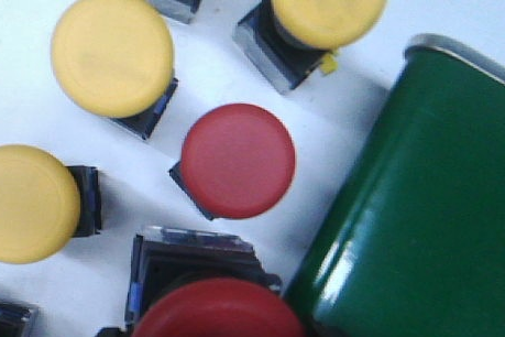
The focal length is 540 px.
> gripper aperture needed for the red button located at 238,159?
about 3.8 centimetres
